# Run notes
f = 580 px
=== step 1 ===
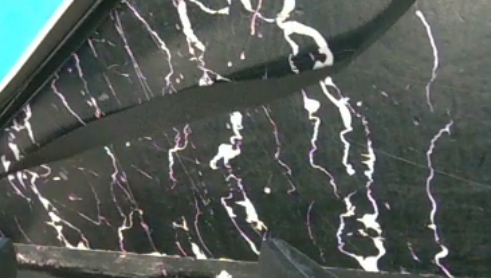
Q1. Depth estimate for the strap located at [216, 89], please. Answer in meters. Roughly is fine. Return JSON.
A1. {"estimate_m": 0.29}

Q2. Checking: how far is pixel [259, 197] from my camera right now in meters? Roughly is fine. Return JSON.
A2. {"estimate_m": 0.32}

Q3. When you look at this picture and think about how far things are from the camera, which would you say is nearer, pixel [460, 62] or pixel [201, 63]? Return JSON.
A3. {"estimate": "pixel [460, 62]"}

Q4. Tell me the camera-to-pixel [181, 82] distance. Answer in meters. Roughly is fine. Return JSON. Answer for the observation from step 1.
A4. {"estimate_m": 0.30}

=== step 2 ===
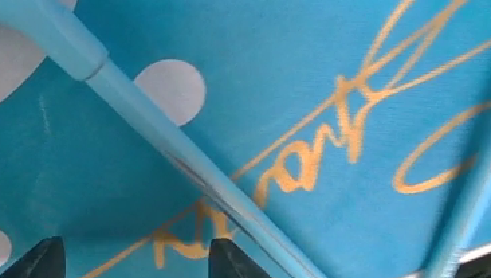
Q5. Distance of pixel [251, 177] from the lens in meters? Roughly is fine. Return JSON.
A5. {"estimate_m": 0.15}

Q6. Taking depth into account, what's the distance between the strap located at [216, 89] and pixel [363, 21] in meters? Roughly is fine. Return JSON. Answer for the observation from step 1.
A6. {"estimate_m": 0.08}

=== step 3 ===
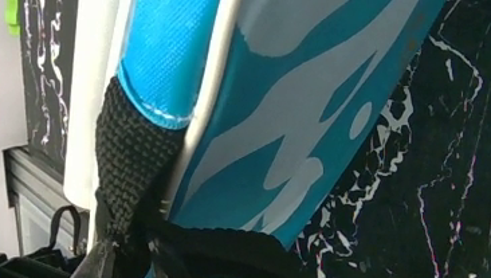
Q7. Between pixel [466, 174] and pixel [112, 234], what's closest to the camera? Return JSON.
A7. {"estimate": "pixel [112, 234]"}

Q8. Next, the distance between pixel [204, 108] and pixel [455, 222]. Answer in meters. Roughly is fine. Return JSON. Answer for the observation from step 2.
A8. {"estimate_m": 0.08}

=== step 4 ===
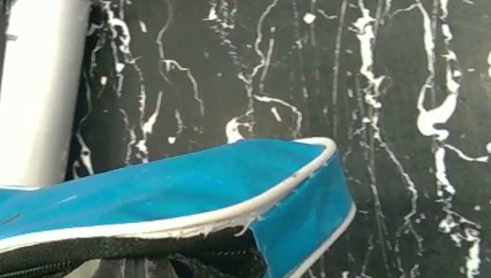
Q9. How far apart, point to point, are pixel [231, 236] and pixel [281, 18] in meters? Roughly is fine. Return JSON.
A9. {"estimate_m": 0.29}

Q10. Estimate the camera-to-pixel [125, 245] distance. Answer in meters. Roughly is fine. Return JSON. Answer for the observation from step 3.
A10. {"estimate_m": 0.13}

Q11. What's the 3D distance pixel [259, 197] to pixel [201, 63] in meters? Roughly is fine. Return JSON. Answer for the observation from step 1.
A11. {"estimate_m": 0.08}

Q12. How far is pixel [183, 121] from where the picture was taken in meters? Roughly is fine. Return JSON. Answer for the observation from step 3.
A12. {"estimate_m": 0.12}

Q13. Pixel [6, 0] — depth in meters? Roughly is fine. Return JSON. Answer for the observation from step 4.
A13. {"estimate_m": 0.56}

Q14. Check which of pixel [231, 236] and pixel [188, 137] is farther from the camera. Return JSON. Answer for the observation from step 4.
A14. {"estimate": "pixel [188, 137]"}

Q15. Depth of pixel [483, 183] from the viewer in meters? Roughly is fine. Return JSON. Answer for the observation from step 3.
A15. {"estimate_m": 0.32}

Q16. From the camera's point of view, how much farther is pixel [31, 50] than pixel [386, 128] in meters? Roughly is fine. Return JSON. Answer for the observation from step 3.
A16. {"estimate_m": 0.34}

